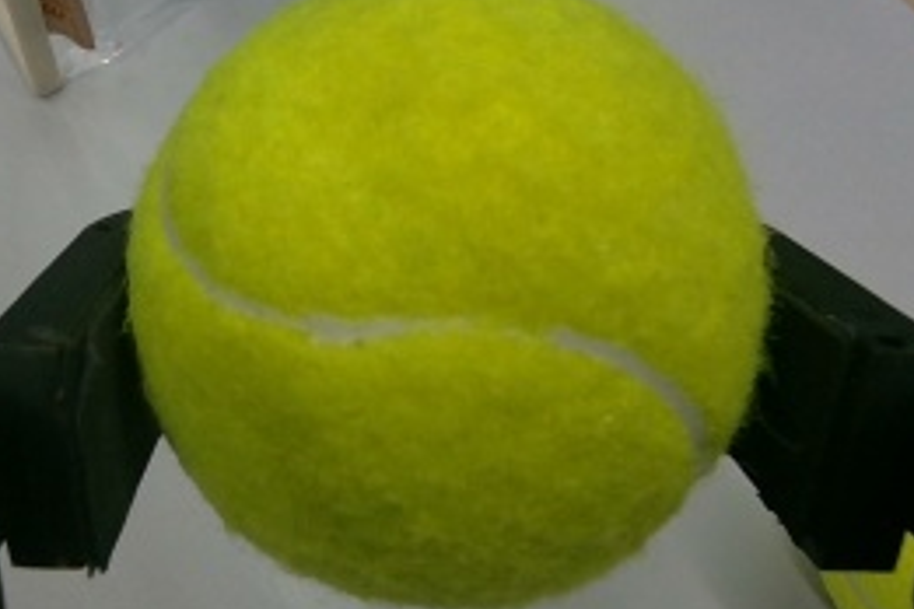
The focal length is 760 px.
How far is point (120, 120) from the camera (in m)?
0.28
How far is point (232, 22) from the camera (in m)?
0.30
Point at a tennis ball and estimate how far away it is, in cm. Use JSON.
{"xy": [449, 271], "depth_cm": 5.6}
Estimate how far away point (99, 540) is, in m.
0.07
